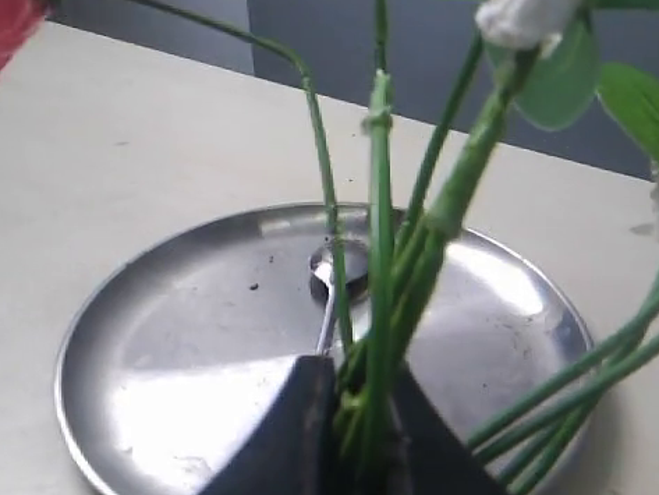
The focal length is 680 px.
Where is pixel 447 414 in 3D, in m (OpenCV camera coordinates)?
(0.054, 0.076, 0.313)

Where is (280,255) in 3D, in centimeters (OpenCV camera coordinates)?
(-3.0, 0.5, 41.9)

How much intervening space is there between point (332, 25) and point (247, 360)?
27.31 inches

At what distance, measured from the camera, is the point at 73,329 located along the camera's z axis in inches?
13.41

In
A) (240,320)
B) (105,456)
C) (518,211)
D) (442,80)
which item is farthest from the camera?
(442,80)

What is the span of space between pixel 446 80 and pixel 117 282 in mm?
598

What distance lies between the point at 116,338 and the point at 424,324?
0.16 meters

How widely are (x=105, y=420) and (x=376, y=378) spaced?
238 mm

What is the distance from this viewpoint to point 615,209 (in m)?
0.48

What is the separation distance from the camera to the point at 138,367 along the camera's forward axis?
1.108 ft

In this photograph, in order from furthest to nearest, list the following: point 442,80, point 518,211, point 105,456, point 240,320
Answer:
point 442,80
point 518,211
point 240,320
point 105,456

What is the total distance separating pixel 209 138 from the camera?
0.58m

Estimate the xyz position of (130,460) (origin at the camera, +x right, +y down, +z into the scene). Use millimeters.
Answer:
(-81, 87, 289)

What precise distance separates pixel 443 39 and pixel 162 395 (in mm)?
649

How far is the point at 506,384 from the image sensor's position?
1.076 feet

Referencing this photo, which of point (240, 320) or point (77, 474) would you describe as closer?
point (77, 474)

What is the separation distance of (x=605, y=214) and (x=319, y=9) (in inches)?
23.16

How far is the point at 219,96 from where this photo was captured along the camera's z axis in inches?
26.08

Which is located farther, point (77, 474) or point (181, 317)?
point (181, 317)

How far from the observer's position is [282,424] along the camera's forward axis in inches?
3.61

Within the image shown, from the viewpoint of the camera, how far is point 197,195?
49.3cm

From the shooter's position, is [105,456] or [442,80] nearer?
[105,456]

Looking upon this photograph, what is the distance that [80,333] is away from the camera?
1.126 ft
